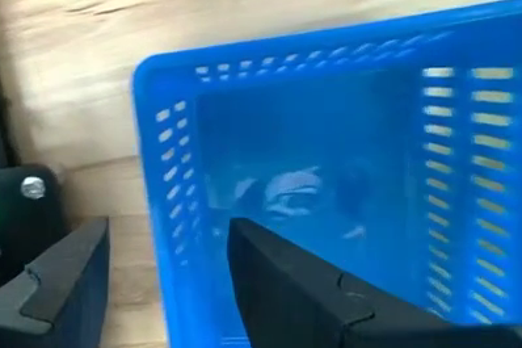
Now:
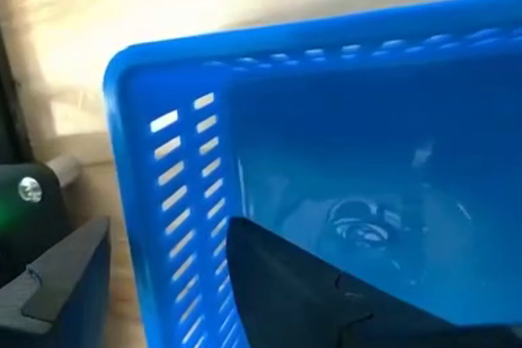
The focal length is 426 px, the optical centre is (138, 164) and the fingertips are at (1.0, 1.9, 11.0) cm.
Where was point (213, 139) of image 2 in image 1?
[185, 137]
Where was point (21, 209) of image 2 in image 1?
[20, 208]
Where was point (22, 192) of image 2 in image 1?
[25, 190]
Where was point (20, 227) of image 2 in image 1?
[19, 225]
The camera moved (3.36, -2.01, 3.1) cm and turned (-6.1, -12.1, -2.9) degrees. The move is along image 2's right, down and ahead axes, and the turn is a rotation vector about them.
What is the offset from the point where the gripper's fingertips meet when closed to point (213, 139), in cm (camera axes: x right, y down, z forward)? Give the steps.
Same point in image 1: (185, 137)
Lens distortion: small
Without the rotation = (185, 137) rotated by (6.1, 12.1, 2.9) degrees = (284, 93)
Disparity in x = 284 - 213 = 71 px
Pixels from centre = 284 - 138 = 146 px
Depth = (focal length · move right - pixels from centre · move ahead) / disparity = (426 · 3.36 - 146 · 3.1) / 71 = (1431.36 - 452.6) / 71 = 978.76 / 71 = 13.8 cm
Right of the camera = (x - centre x) · depth / focal length = (213 - 138) · 13.8 / 426 = 2.4 cm
Down from the camera = (y - centre y) · depth / focal length = (139 - 164) · 13.8 / 426 = -0.8 cm
Offset = (right, down, depth) - fingertips = (2.4, -0.8, 13.8) - (1.0, 1.9, 11.0) = (1.4, -2.7, 2.8) cm
Between the fingers? no
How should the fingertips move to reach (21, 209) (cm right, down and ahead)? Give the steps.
Same point in image 1: (20, 208)
Lens distortion: small
Without the rotation = (20, 208) rotated by (6.1, 12.1, 2.9) degrees = (112, 158)
Disparity in x = 112 - 21 = 91 px
Pixels from centre = 112 - 138 = -26 px
Depth = (focal length · move right - pixels from centre · move ahead) / disparity = (426 · 3.36 - (-26) · 3.1) / 91 = (1431.36 - (-80.6)) / 91 = 1511.96 / 91 = 16.6 cm
Right of the camera = (x - centre x) · depth / focal length = (21 - 138) · 16.6 / 426 = -4.6 cm
Down from the camera = (y - centre y) · depth / focal length = (209 - 164) · 16.6 / 426 = 1.8 cm
Offset = (right, down, depth) - fingertips = (-4.6, 1.8, 16.6) - (1.0, 1.9, 11.0) = (-5.6, -0.1, 5.6) cm
Between the fingers? no
